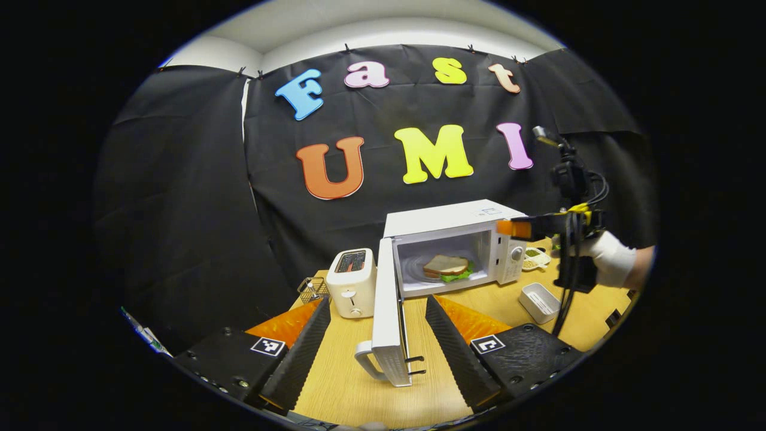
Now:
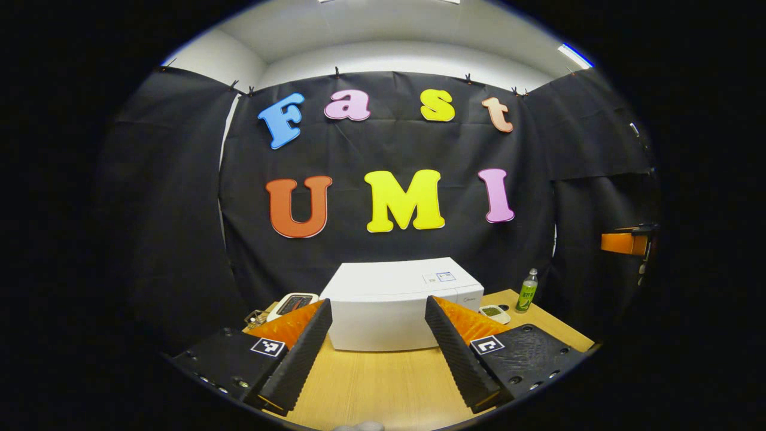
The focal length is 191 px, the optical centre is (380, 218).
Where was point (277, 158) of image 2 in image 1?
[303, 128]
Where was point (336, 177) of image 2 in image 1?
[366, 137]
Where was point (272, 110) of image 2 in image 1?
[289, 86]
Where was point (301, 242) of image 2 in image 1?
[340, 203]
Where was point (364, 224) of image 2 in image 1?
[400, 177]
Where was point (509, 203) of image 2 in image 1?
[527, 153]
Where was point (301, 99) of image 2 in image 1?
[318, 74]
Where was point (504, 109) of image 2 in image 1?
[509, 73]
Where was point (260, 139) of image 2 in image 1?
[282, 113]
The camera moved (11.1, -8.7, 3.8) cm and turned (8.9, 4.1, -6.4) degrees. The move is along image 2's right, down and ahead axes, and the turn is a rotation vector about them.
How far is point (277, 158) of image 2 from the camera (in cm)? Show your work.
Same point in image 1: (303, 128)
Lens distortion: too large to triangulate
Depth by eye ≈ 73.3 cm
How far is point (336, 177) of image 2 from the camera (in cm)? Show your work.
Same point in image 1: (366, 137)
Lens distortion: too large to triangulate
Depth by eye ≈ 77.2 cm
